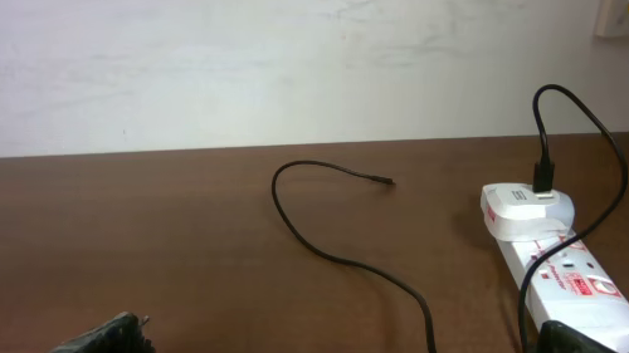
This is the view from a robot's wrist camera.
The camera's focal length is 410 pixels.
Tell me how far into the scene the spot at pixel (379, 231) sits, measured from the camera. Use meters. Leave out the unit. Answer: 0.418
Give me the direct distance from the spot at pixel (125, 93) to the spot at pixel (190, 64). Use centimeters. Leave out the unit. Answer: 11.4
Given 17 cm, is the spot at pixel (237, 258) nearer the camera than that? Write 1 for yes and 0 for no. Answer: 0
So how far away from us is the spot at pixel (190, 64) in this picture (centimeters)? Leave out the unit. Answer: 59.5
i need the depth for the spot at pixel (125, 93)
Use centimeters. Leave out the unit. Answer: 62.4
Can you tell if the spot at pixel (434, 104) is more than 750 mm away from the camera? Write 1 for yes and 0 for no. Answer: 0
